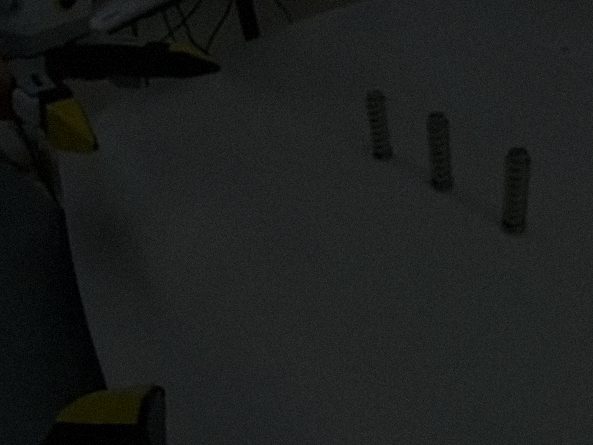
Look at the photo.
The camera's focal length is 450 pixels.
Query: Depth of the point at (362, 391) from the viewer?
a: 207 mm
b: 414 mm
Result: a
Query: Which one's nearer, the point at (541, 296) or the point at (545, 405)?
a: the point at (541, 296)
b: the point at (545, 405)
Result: b
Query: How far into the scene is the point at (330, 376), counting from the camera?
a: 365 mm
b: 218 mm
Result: b
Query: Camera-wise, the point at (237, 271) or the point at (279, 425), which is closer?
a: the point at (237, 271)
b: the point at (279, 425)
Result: b
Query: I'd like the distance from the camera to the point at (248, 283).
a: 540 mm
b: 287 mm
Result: b
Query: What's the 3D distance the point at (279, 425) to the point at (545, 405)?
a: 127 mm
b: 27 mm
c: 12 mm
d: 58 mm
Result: a
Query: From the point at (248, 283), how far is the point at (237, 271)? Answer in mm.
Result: 16 mm.
